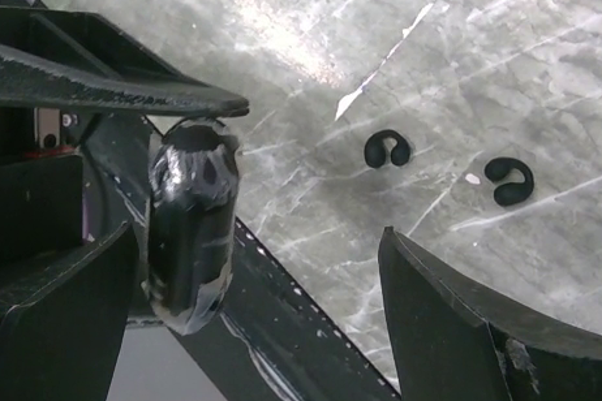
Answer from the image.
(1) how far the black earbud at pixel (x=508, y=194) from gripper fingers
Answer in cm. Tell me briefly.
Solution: Around 18.2cm to the black earbud at pixel (x=508, y=194).
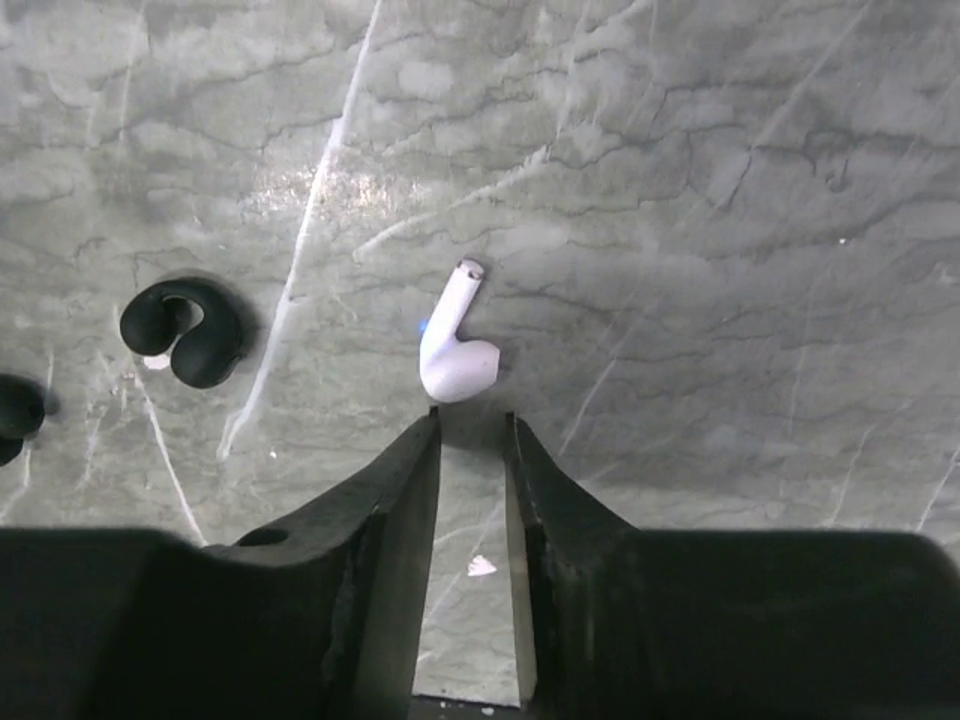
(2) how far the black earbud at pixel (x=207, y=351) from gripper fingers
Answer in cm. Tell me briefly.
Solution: Around 6.4cm to the black earbud at pixel (x=207, y=351).
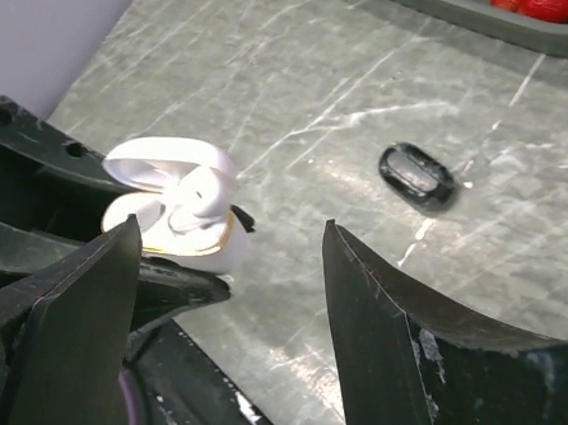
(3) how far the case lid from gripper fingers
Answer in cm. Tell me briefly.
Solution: Around 4.8cm to the case lid.
